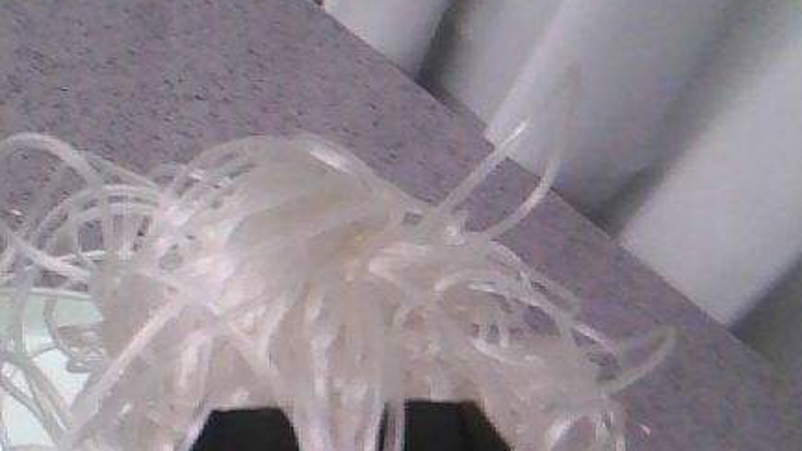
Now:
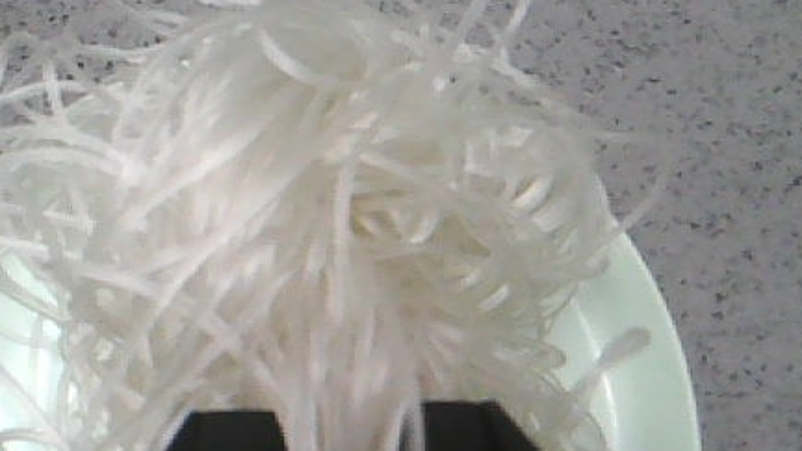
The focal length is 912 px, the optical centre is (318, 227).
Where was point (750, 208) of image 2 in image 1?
hidden
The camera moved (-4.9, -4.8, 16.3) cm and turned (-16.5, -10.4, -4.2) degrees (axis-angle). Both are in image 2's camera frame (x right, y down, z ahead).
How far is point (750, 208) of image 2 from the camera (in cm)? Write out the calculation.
In image 1: hidden, so can't triangulate
Estimated depth ≈ 26.3 cm
